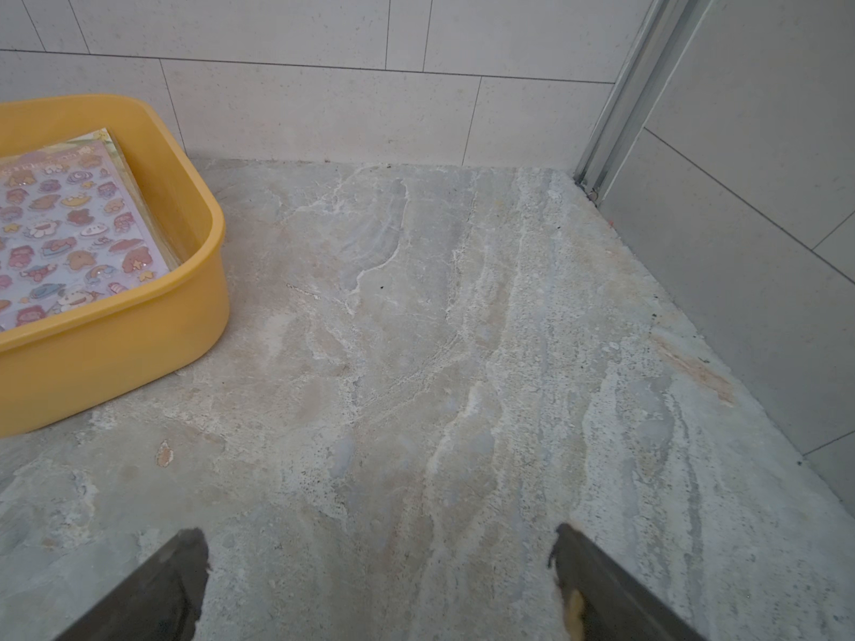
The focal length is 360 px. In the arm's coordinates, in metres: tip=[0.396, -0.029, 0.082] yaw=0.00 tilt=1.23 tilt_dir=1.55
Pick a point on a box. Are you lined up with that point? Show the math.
Box: at (60, 383)
Going straight down, the gripper lands at: (368, 600)
Error right in the picture ≈ -0.146 m
Error up in the picture ≈ 0.071 m
Picture right, in the arm's axes = (cos(yaw), sin(yaw)) = (cos(0.00), sin(0.00)) = (1.000, 0.000)
Picture up, in the arm's axes = (-sin(yaw), cos(yaw)) = (0.000, 1.000)
Move = error right × picture right + error up × picture up = -0.146 × (1.000, 0.000) + 0.071 × (0.000, 1.000) = (-0.146, 0.071) m
New position = tip + move = (0.396, -0.029) + (-0.146, 0.071) = (0.250, 0.042) m
Length of the move = √((-0.146)² + 0.071²) = 0.162 m
Lined up (within 0.02 m)? 0.162 ≥ 0.02, so no
